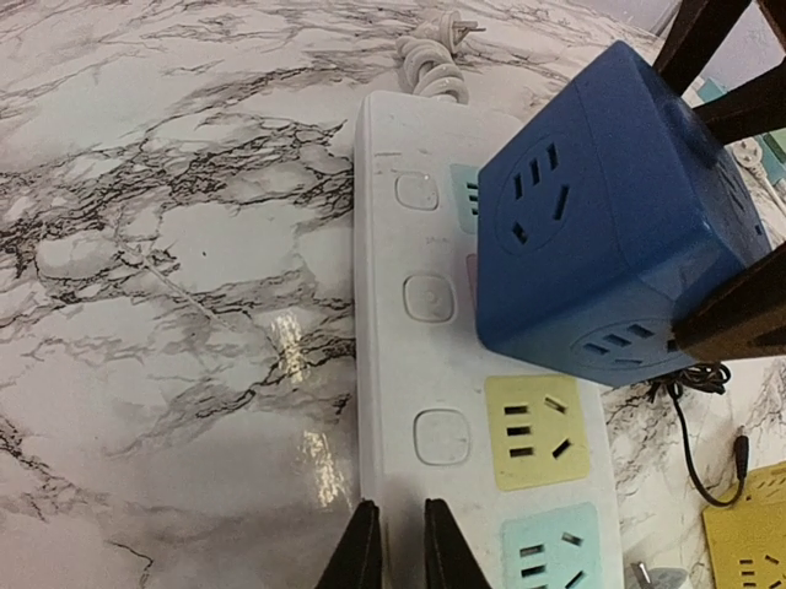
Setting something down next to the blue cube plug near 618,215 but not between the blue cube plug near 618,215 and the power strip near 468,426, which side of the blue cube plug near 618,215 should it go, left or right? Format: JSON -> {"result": "right"}
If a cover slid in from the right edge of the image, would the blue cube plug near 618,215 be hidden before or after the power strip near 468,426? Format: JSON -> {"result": "before"}
